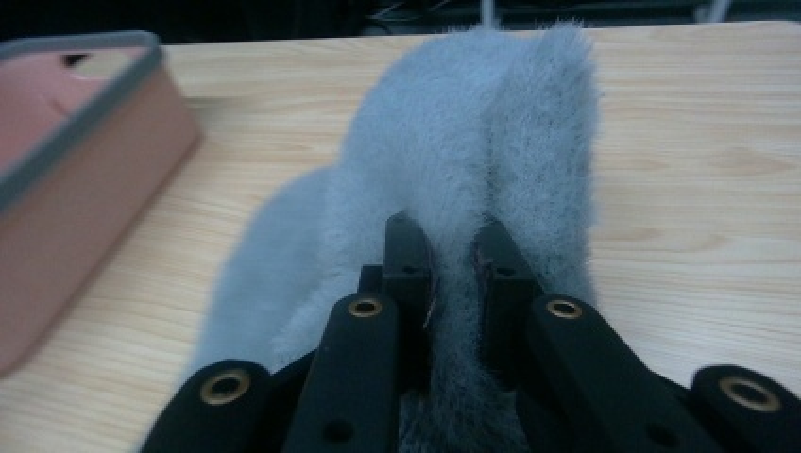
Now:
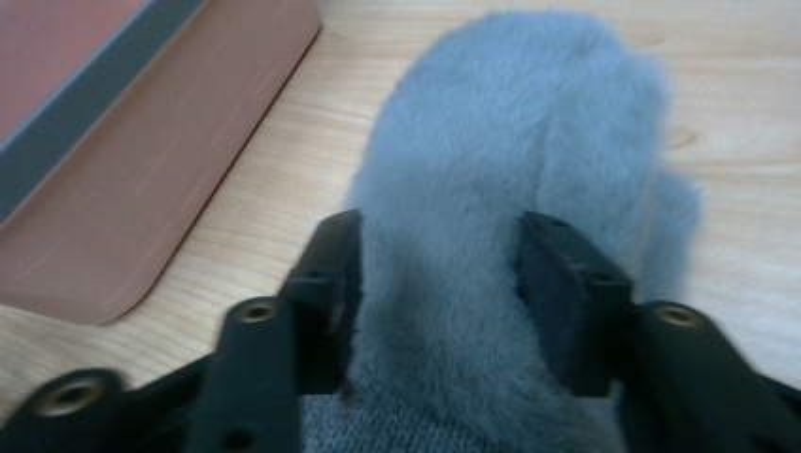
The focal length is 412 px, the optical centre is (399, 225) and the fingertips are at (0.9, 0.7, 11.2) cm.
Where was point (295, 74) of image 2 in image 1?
[174, 174]
